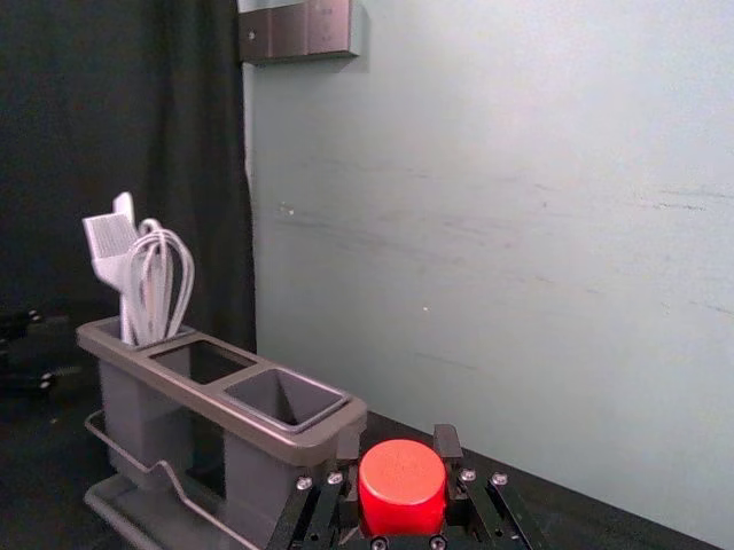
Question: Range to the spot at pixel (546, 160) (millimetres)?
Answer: 660 millimetres

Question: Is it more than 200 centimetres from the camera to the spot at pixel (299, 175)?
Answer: no

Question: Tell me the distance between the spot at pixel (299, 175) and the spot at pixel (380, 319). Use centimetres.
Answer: 32.8 centimetres

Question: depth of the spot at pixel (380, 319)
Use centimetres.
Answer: 86.9 centimetres

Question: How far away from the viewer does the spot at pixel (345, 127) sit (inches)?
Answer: 32.6 inches

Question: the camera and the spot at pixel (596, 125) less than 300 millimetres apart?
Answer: no

